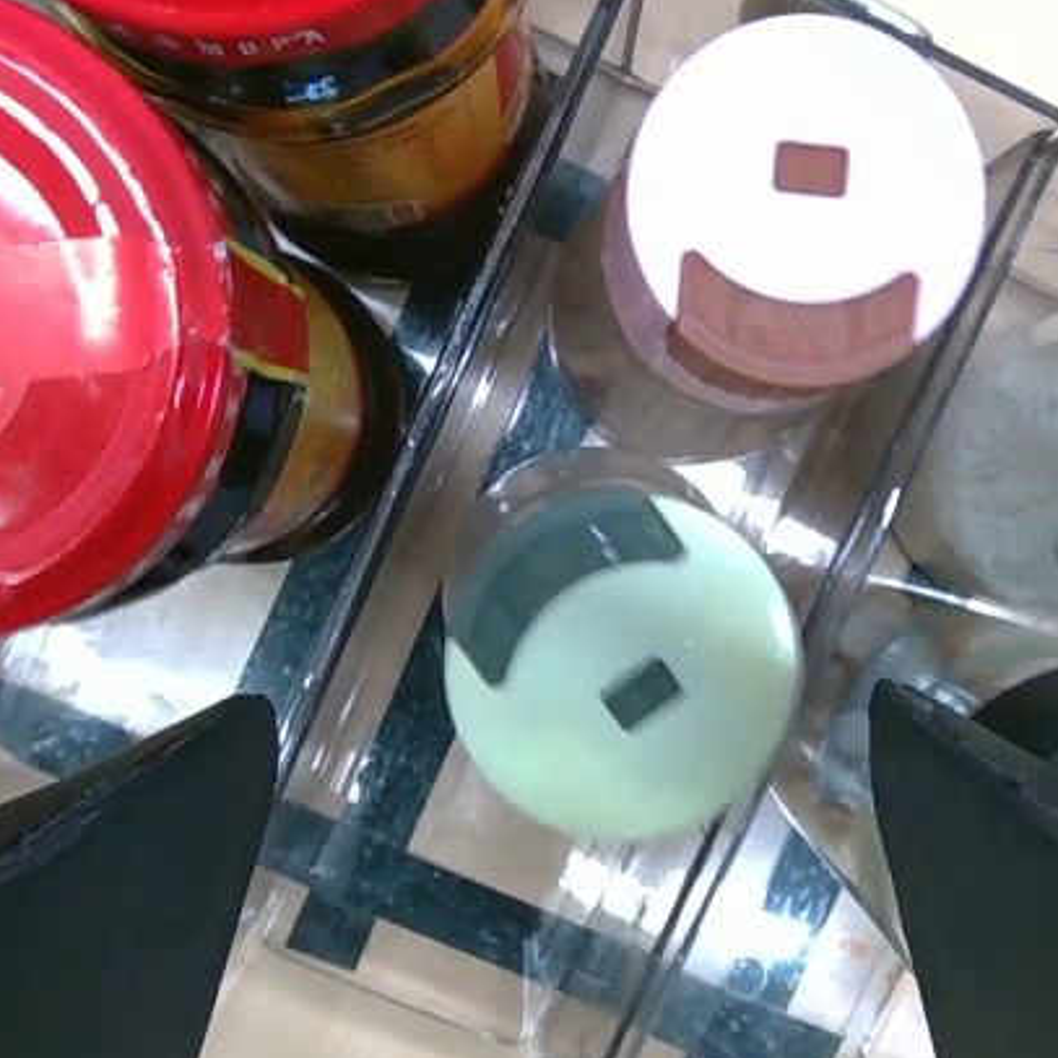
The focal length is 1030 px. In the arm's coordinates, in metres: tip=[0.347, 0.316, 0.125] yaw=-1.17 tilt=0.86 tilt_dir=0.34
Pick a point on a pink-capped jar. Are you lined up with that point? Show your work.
Pink-capped jar: pixel (783, 237)
Spot straight below the gripper: (569, 714)
Error right in the picture: about 0.027 m
Error up in the picture: about 0.062 m
Picture right, in the arm's axes = (cos(yaw), sin(yaw)) = (cos(-1.17), sin(-1.17)) = (0.390, -0.921)
Picture up, in the arm's axes = (-sin(yaw), cos(yaw)) = (0.921, 0.390)
Move = error right * picture right + error up * picture up = 0.027 * (0.390, -0.921) + 0.062 * (0.921, 0.390) = (0.068, -0.001) m
Target = tip + move = (0.347, 0.316) + (0.068, -0.001) = (0.415, 0.315) m
Distance to move = sqrt(0.068^2 + (-0.001)^2) = 0.068 m
Lined up (within 0.02 m)? 0.068 >= 0.02, so no
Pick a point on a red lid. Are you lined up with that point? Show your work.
Red lid: pixel (9, 399)
Spot straight below the gripper: (569, 714)
Error right in the picture: about -0.054 m
Error up in the picture: about 0.038 m
Picture right, in the arm's axes = (cos(yaw), sin(yaw)) = (cos(-1.17), sin(-1.17)) = (0.390, -0.921)
Picture up, in the arm's axes = (-sin(yaw), cos(yaw)) = (0.921, 0.390)
Move = error right * picture right + error up * picture up = -0.054 * (0.390, -0.921) + 0.038 * (0.921, 0.390) = (0.014, 0.065) m
Target = tip + move = (0.347, 0.316) + (0.014, 0.065) = (0.361, 0.381) m
Distance to move = sqrt(0.014^2 + 0.065^2) = 0.066 m
Lined up (within 0.02 m)? 0.066 >= 0.02, so no
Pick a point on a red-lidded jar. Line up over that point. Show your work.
Red-lidded jar: pixel (367, 87)
Spot straight below the gripper: (569, 714)
Error right in the picture: about -0.022 m
Error up in the picture: about 0.078 m
Picture right, in the arm's axes = (cos(yaw), sin(yaw)) = (cos(-1.17), sin(-1.17)) = (0.390, -0.921)
Picture up, in the arm's axes = (-sin(yaw), cos(yaw)) = (0.921, 0.390)
Move = error right * picture right + error up * picture up = -0.022 * (0.390, -0.921) + 0.078 * (0.921, 0.390) = (0.063, 0.051) m
Target = tip + move = (0.347, 0.316) + (0.063, 0.051) = (0.410, 0.367) m
Distance to move = sqrt(0.063^2 + 0.051^2) = 0.081 m
Lined up before the move (within 0.02 m)? 0.081 >= 0.02, so no
